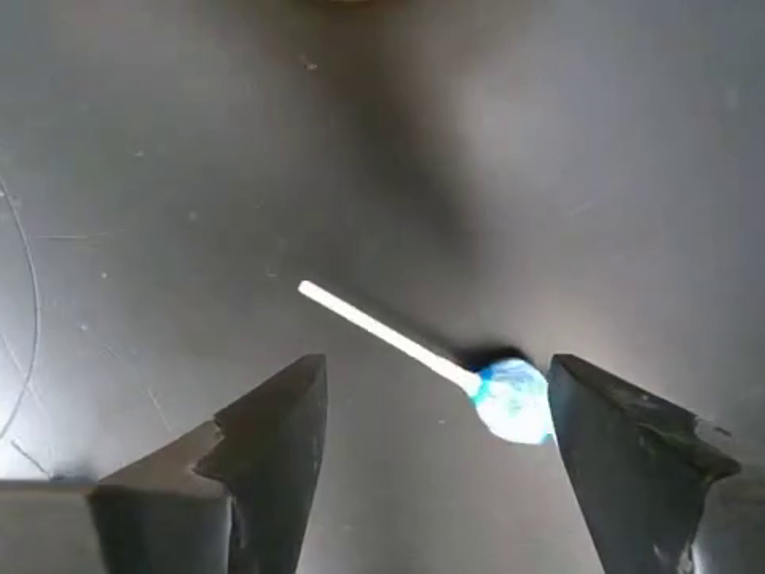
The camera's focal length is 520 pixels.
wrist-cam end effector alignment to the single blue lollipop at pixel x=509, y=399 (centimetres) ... 2 right, 2 down
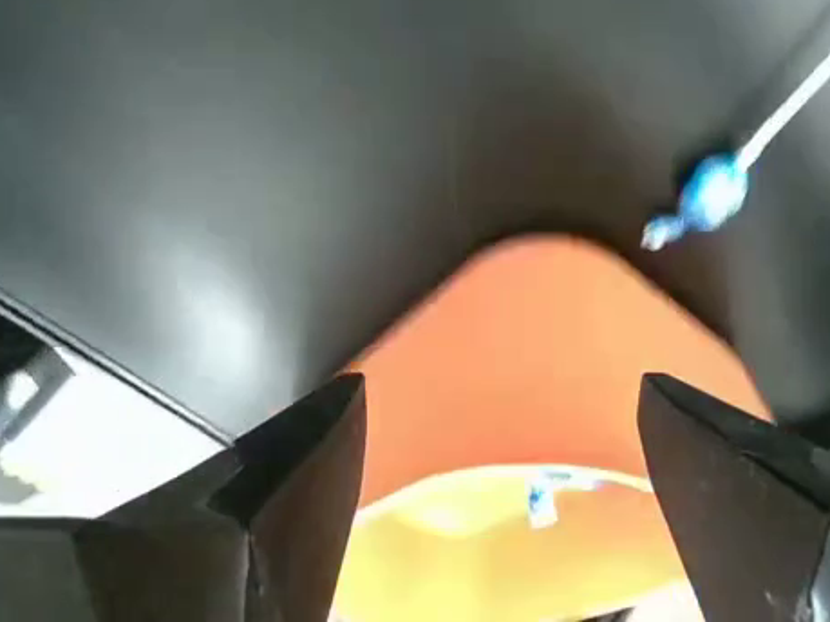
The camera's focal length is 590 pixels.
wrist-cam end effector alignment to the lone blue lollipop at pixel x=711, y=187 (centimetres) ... 8 right, 2 up
